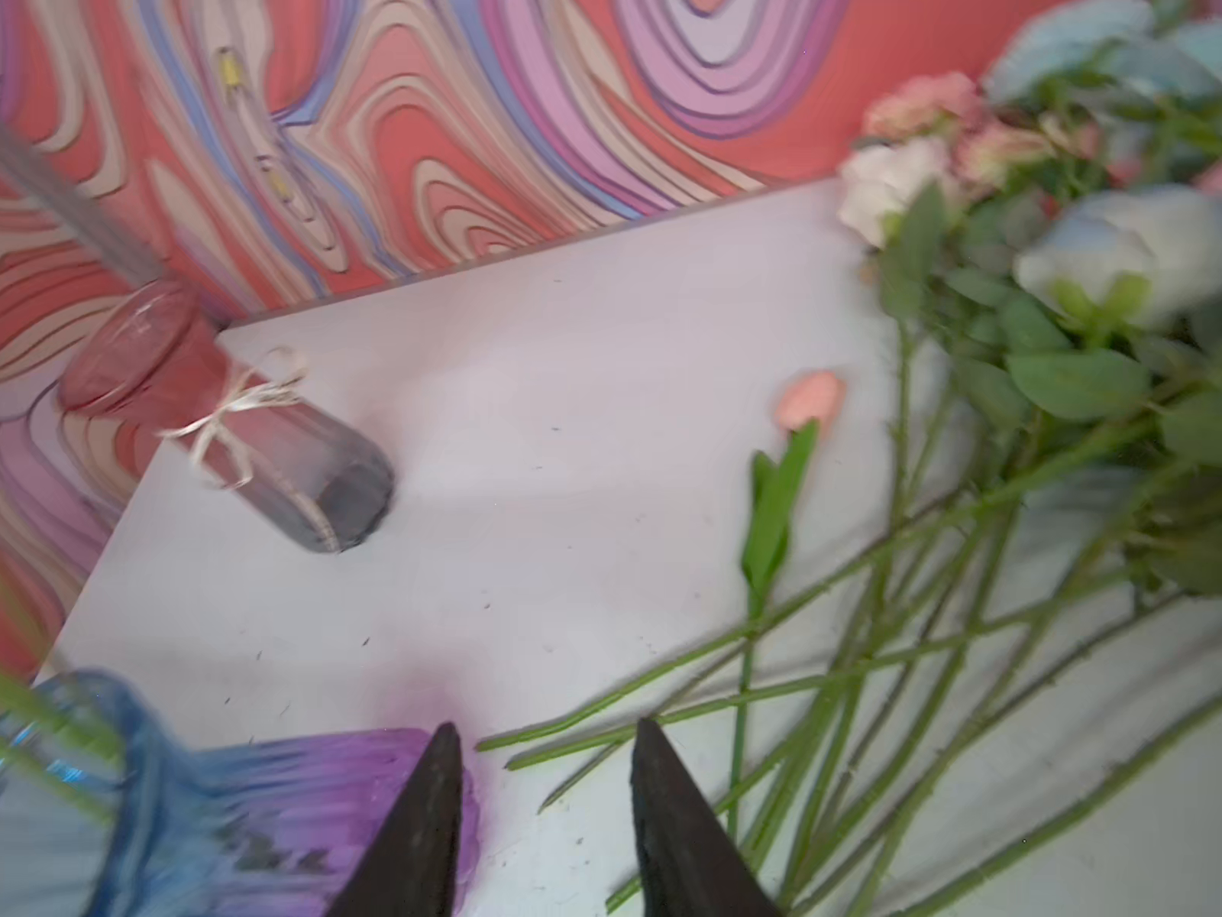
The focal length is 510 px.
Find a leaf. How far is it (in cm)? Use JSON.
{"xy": [1094, 383], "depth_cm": 24.2}
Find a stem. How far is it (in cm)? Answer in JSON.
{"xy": [1119, 772], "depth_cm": 22.2}
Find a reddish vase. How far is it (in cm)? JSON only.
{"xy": [151, 371], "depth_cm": 28.7}
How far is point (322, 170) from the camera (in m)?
0.566
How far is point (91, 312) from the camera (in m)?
0.657
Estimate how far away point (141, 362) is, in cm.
29.0
